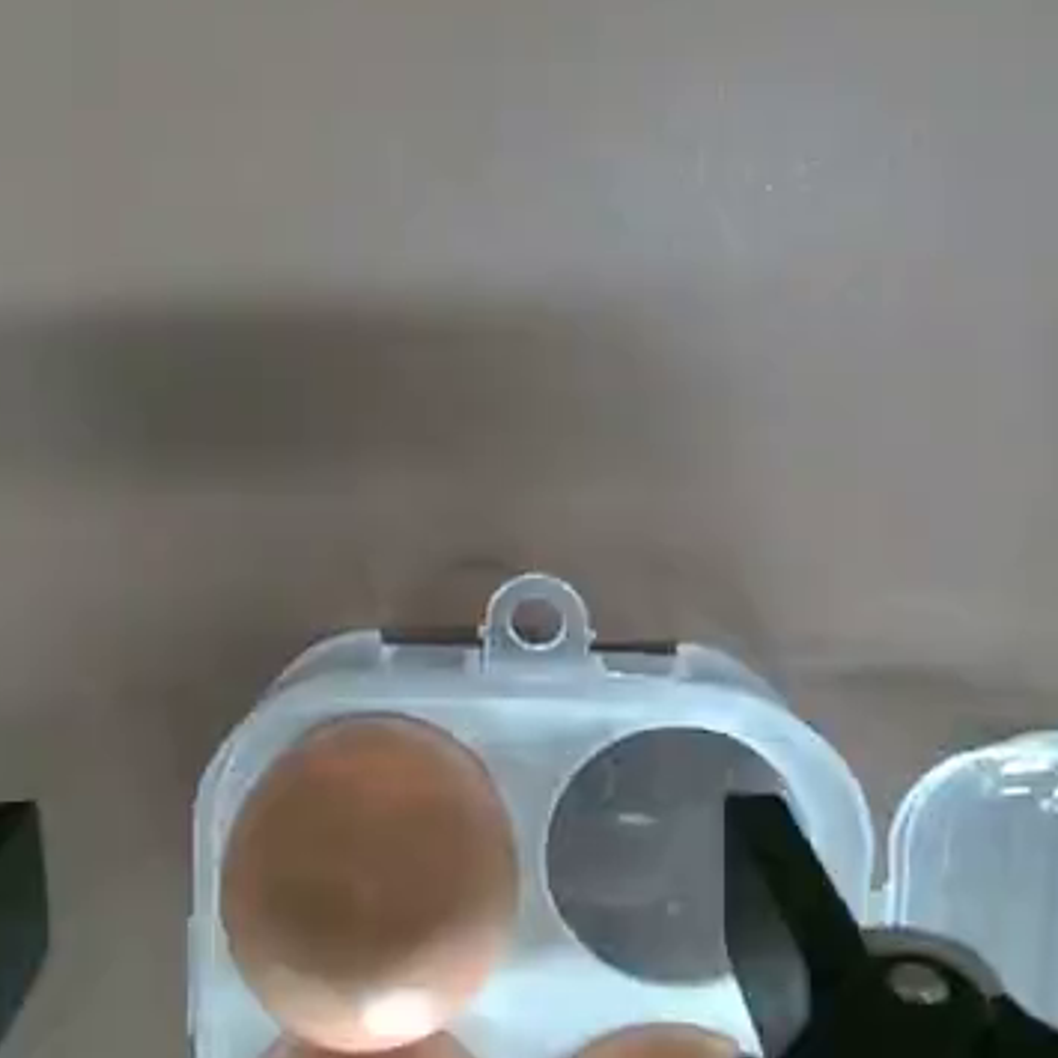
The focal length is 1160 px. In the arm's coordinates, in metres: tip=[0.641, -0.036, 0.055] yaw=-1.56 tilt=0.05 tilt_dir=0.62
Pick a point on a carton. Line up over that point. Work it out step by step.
Carton: pixel (531, 830)
Going straight down, the gripper lands at: (399, 778)
Error right in the picture ≈ 0.019 m
Error up in the picture ≈ -0.014 m
Picture right, in the arm's axes = (cos(yaw), sin(yaw)) = (cos(-1.56), sin(-1.56)) = (0.011, -1.000)
Picture up, in the arm's axes = (-sin(yaw), cos(yaw)) = (1.000, 0.011)
Move = error right × picture right + error up × picture up = 0.019 × (0.011, -1.000) + (-0.014) × (1.000, 0.011) = (-0.014, -0.019) m
Target = tip + move = (0.641, -0.036) + (-0.014, -0.019) = (0.627, -0.055) m
Distance to move = √((-0.014)² + (-0.019)²) = 0.024 m
Lined up before the move (within 0.02 m)? 0.024 ≥ 0.02, so no
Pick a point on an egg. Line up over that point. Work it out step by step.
Egg: pixel (368, 874)
Going straight down, the gripper lands at: (399, 778)
Error right in the picture ≈ -0.004 m
Error up in the picture ≈ -0.011 m
Picture right, in the arm's axes = (cos(yaw), sin(yaw)) = (cos(-1.56), sin(-1.56)) = (0.011, -1.000)
Picture up, in the arm's axes = (-sin(yaw), cos(yaw)) = (1.000, 0.011)
Move = error right × picture right + error up × picture up = -0.004 × (0.011, -1.000) + (-0.011) × (1.000, 0.011) = (-0.011, 0.004) m
Target = tip + move = (0.641, -0.036) + (-0.011, 0.004) = (0.630, -0.032) m
Distance to move = √((-0.011)² + 0.004²) = 0.012 m
Lined up before the move (within 0.02 m)? 0.012 < 0.02, so yes
